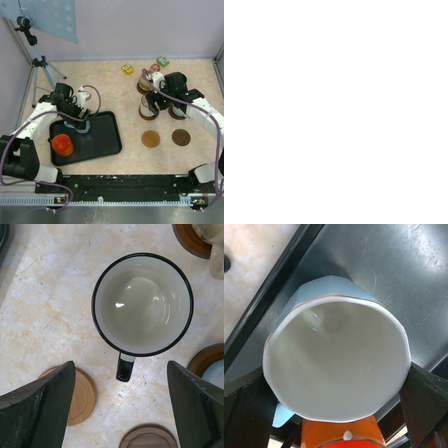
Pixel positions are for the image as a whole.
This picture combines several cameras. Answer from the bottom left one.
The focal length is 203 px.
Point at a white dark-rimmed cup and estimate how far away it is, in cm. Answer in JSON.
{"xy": [142, 303], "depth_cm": 27.1}
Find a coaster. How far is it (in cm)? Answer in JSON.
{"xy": [213, 357], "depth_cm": 28.0}
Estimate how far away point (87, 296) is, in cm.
27.5
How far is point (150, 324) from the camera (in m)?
0.274
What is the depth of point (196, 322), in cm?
28.2
